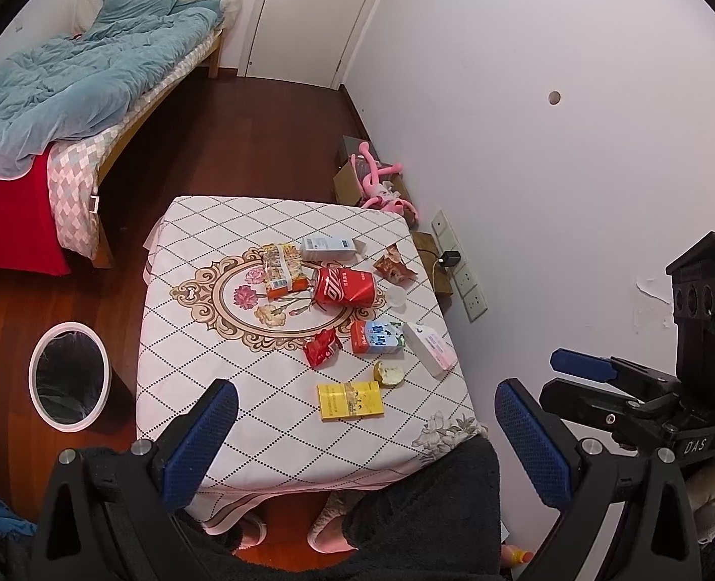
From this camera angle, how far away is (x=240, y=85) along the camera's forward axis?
1940 millimetres

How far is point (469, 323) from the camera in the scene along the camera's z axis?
39.08 inches

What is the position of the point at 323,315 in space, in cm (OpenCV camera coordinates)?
(-6.0, 4.4, 54.4)

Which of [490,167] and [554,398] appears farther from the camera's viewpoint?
[490,167]

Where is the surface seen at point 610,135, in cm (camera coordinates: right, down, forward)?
(62.3, -38.4, 49.9)

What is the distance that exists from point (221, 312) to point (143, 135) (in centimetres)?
154.8

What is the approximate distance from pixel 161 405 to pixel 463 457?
48.6 centimetres

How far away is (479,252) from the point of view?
96.7 cm

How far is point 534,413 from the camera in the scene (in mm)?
83

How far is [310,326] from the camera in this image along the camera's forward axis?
1.719 ft

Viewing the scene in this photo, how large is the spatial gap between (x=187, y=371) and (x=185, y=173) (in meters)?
1.194

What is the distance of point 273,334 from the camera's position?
492 millimetres

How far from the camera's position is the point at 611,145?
502mm

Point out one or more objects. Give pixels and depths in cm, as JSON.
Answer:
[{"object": "table", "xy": [202, 372], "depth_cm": 41.3}]

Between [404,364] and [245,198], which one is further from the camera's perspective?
[245,198]

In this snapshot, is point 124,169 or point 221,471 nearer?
point 221,471

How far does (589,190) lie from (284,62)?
8.413ft

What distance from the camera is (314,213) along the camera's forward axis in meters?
0.688
